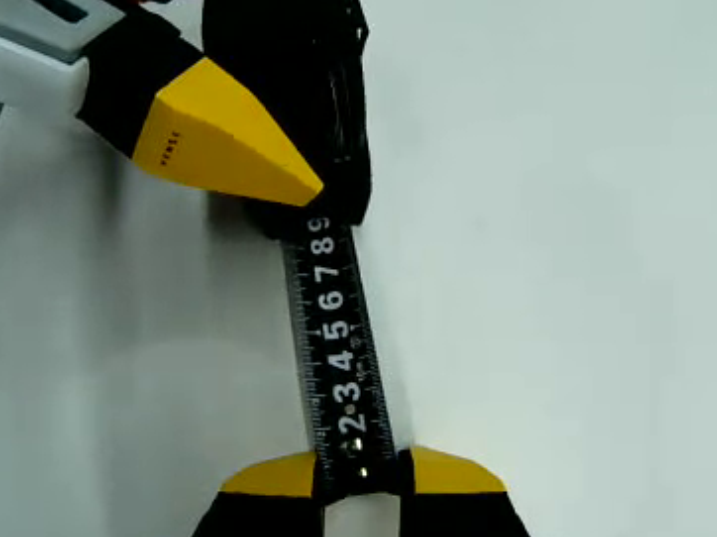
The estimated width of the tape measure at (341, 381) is 2.3cm.
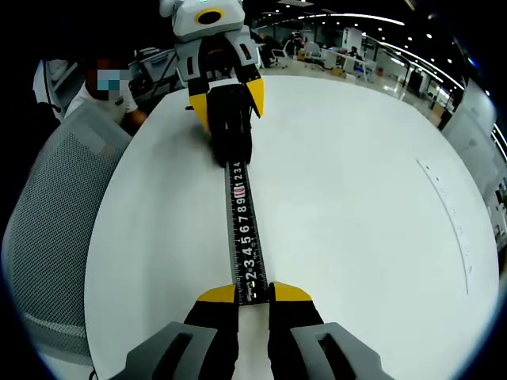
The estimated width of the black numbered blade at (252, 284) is 2.5cm.
